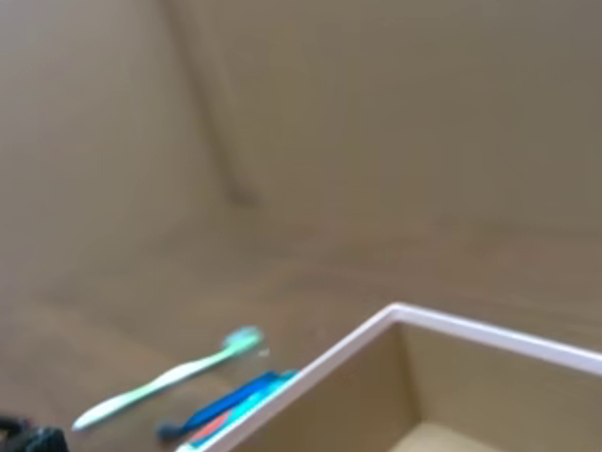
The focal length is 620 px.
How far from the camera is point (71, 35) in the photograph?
99.2 centimetres

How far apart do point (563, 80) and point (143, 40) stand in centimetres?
70.8

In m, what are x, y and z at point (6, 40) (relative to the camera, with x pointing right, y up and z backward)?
(-0.427, 0.270, -0.942)

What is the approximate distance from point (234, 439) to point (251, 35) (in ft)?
2.302

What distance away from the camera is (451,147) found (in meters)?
0.752

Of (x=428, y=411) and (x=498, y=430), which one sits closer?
(x=498, y=430)

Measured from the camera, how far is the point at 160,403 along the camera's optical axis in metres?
0.582

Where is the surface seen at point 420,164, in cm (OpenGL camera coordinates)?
(15.8, 8.1, -80.0)

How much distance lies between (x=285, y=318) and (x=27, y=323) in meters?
0.401

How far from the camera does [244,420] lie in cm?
35.5

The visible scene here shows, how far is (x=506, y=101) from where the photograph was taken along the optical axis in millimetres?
670

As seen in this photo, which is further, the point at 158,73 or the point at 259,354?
the point at 158,73

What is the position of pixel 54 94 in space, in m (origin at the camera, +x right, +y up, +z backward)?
(-0.377, 0.203, -0.988)

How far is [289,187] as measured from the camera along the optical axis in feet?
3.344

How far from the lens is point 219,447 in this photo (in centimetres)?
34.6

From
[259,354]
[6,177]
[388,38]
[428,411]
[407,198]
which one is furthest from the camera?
[6,177]

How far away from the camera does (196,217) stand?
1125mm

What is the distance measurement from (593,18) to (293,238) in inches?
19.46

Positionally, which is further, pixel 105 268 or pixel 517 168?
pixel 105 268

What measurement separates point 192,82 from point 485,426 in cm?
83.9

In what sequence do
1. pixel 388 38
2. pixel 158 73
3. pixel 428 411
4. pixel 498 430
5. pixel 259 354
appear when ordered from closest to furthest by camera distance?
pixel 498 430 → pixel 428 411 → pixel 259 354 → pixel 388 38 → pixel 158 73

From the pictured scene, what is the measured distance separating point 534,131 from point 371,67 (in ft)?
0.758

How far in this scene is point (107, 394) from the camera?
2.063 ft
